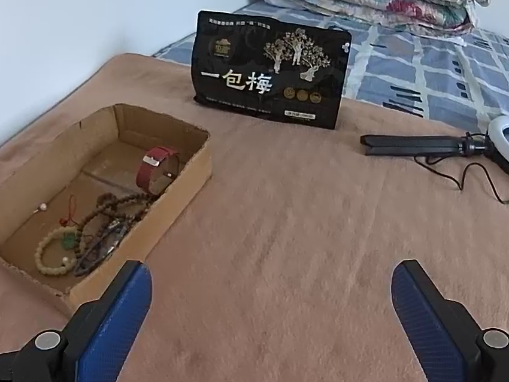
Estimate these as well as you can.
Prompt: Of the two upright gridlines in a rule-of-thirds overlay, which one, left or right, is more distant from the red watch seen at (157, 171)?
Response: right

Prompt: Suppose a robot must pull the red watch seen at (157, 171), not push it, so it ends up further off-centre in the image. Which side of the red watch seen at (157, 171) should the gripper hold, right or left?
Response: left

